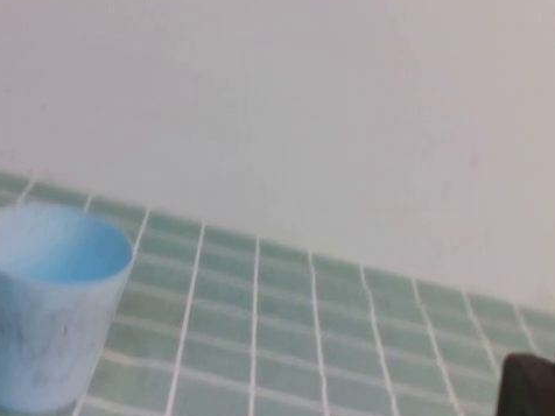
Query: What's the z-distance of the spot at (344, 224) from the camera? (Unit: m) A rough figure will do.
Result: The camera is 0.63 m from the spot at (344, 224).
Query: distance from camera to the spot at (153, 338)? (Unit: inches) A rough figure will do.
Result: 18 in.
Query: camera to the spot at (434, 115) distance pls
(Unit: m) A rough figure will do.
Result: The spot at (434, 115) sits about 0.59 m away.
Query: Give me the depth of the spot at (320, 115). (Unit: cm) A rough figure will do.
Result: 59 cm, roughly.
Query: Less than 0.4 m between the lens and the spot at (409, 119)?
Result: no
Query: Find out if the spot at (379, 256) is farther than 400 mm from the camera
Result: yes
